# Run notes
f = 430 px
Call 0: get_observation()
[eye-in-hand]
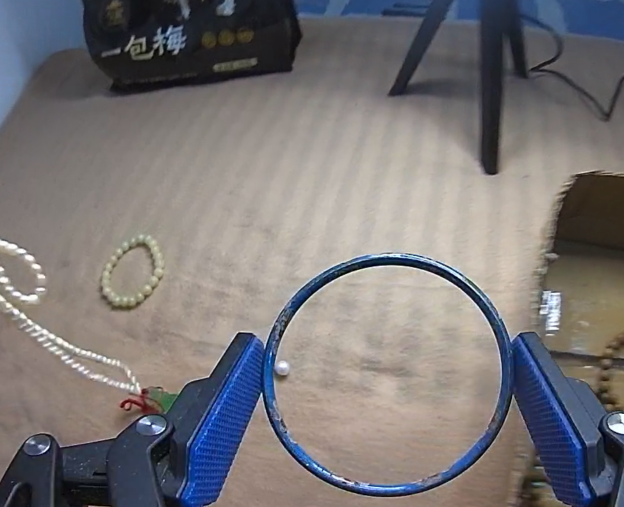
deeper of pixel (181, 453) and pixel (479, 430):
Pixel (479, 430)
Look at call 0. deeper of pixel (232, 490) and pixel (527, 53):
Pixel (527, 53)
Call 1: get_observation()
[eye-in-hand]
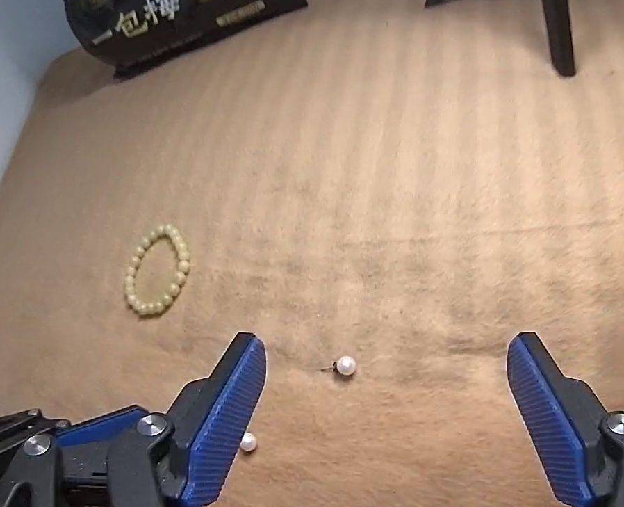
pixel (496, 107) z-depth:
206 mm
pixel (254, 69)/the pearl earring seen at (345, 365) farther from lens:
Pixel (254, 69)
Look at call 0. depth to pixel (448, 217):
277 mm
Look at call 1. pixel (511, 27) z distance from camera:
225 mm
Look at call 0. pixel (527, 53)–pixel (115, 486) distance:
457 mm
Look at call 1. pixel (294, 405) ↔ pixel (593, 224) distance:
160 mm
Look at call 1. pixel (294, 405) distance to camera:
191 mm
